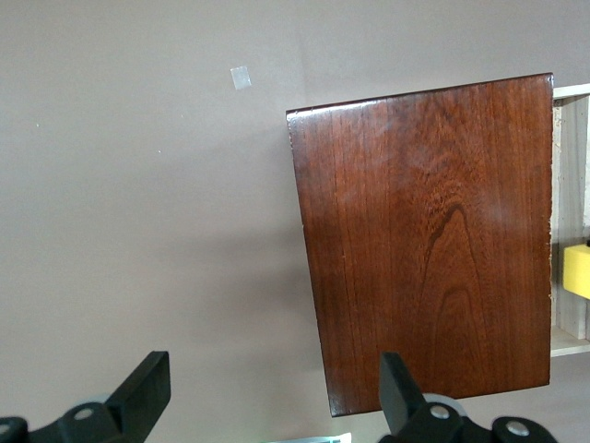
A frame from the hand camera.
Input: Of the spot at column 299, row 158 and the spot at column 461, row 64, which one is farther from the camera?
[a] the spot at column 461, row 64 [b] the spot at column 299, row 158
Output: [a]
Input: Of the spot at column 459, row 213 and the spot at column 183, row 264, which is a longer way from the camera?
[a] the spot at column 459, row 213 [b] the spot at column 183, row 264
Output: [b]
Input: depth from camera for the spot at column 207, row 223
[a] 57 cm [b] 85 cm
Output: [a]
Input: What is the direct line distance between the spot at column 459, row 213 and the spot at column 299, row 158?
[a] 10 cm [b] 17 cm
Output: [b]
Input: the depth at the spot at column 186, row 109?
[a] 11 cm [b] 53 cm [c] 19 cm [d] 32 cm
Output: [b]
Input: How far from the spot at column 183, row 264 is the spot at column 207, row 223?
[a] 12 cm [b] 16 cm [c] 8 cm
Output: [c]
